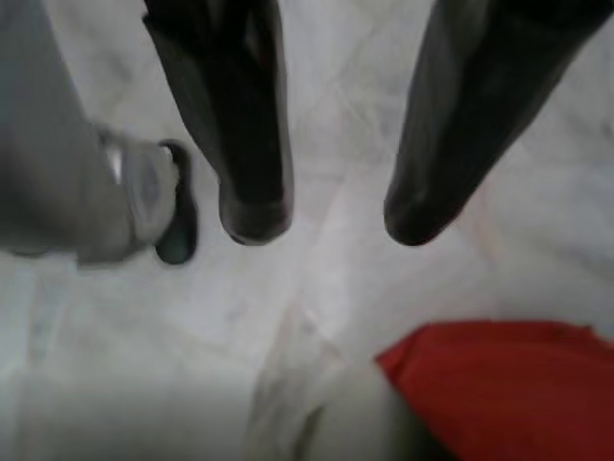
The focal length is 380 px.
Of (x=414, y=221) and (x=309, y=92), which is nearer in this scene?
(x=414, y=221)

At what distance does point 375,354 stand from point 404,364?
0.155 ft

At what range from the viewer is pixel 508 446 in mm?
380

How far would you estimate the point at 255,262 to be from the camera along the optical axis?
1.978 ft

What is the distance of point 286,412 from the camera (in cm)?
59.8

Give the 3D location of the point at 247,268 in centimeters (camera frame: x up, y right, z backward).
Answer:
(-5.3, -9.8, -60.1)

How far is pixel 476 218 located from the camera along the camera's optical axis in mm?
650

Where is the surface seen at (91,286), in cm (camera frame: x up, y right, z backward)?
(-7.9, -33.1, -57.1)

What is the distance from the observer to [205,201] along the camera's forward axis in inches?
23.56

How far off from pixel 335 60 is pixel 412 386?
53.5 cm

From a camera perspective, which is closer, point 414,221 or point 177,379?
point 414,221

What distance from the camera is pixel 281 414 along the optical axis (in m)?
0.597

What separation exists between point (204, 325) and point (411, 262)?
0.345 m

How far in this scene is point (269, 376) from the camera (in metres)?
0.596

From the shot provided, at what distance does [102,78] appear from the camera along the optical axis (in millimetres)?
582

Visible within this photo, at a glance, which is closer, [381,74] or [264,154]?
[264,154]

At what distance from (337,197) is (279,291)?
0.583 feet

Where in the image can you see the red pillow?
(509, 383)
